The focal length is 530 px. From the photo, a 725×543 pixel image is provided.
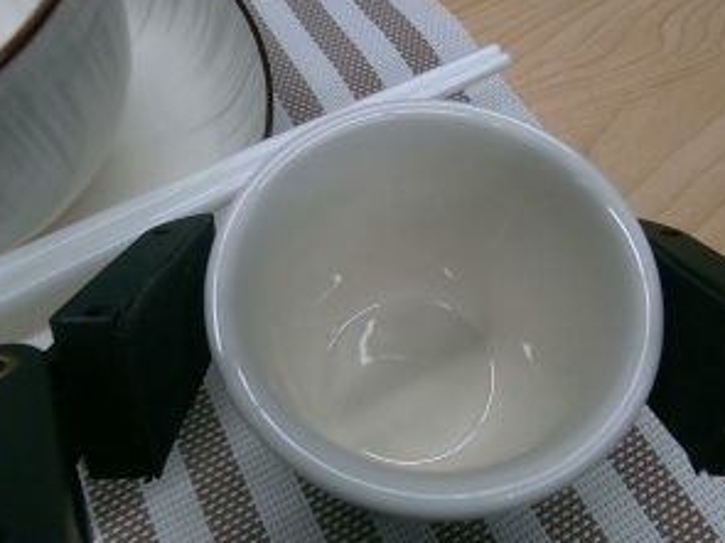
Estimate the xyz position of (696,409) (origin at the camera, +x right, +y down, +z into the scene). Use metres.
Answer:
(0.051, 0.021, 0.079)

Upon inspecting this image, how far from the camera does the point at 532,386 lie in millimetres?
100

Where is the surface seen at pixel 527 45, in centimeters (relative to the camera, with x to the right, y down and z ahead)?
(6.0, -8.2, 19.0)

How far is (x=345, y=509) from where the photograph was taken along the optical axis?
124mm

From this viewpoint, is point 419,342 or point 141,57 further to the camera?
point 141,57

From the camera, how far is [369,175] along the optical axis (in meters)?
0.10

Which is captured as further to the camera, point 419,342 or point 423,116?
point 419,342

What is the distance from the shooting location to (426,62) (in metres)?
0.18

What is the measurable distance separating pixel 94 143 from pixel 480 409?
100 mm

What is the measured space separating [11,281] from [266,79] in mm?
77

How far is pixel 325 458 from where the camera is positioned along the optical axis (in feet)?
0.20

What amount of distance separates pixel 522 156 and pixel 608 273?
0.02 metres

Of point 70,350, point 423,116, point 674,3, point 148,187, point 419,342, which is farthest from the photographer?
point 674,3

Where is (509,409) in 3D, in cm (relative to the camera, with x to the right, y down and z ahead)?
(2.9, 2.7, 10.4)

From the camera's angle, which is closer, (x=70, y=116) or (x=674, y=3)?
(x=70, y=116)

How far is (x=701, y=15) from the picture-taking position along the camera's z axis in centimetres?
19.5

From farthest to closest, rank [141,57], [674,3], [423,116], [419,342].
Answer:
[674,3], [141,57], [419,342], [423,116]

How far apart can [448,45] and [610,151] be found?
0.07 m

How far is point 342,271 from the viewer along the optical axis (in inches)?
4.32

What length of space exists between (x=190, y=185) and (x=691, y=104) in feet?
0.54

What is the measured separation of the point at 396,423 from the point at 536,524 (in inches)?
1.71

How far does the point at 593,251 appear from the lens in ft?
0.29

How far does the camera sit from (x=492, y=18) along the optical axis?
196mm
